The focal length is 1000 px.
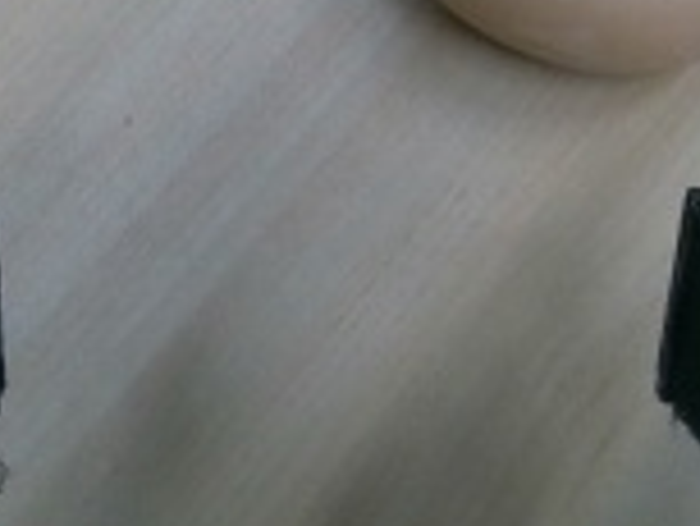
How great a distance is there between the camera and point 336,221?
136 millimetres

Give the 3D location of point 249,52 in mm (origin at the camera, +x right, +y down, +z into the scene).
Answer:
(-15, -30, 140)

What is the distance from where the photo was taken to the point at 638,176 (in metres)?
0.14

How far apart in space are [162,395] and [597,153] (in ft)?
0.22

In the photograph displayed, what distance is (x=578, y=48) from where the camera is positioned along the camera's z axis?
0.12m

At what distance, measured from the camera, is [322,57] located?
140 mm

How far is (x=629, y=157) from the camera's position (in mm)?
136

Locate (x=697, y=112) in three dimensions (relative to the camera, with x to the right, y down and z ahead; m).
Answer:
(0.046, -0.020, 0.137)

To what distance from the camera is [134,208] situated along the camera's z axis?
5.38 inches

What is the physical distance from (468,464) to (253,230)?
4.1cm

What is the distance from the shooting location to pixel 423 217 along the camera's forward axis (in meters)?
0.14

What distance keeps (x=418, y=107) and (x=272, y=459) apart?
0.05 m

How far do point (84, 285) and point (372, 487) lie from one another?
0.154ft

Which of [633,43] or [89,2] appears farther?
[89,2]

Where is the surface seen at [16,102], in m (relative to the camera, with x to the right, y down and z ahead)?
(-0.049, -0.023, 0.140)

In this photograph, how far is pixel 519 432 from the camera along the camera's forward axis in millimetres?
131

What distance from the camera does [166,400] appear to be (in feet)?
0.43

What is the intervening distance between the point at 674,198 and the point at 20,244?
8.9 centimetres
